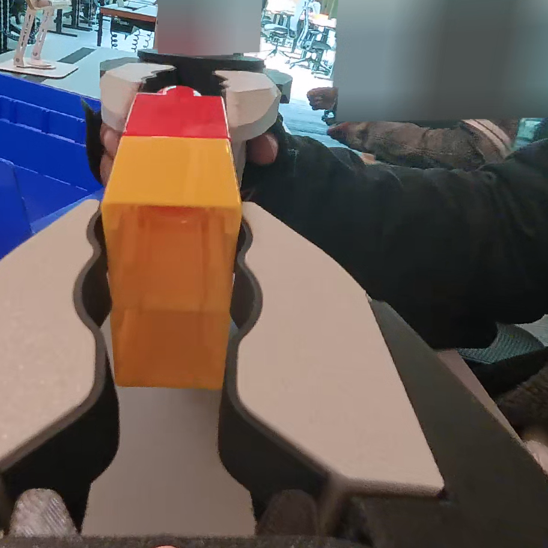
How far is the red mega block at (174,115) from where the picture was taken? Report lengths in meters. Reply in plain English.
Answer:
Looking through the camera, the red mega block at (174,115) is about 0.140m away.
What distance separates point (410,490) from point (371,328)? Report lengths in meters. Reply in plain English.
Answer:
Measured in 3D, the distance from point (410,490) to point (371,328) is 0.030m.
Could you figure out which of point (452,294) and the orange-yellow mega block at (171,268) is farther away? Reply in plain English.
Answer:
Of the pair point (452,294) and the orange-yellow mega block at (171,268), the one farther out is point (452,294).
Find the depth of point (385,284). Report lengths in meters. Reply in plain English.
Answer:
Point (385,284) has a depth from the camera of 0.403m.
Estimate depth: point (410,490). Report lengths in meters. Reply in plain English.
Answer:
From where the picture was taken, point (410,490) is about 0.068m away.
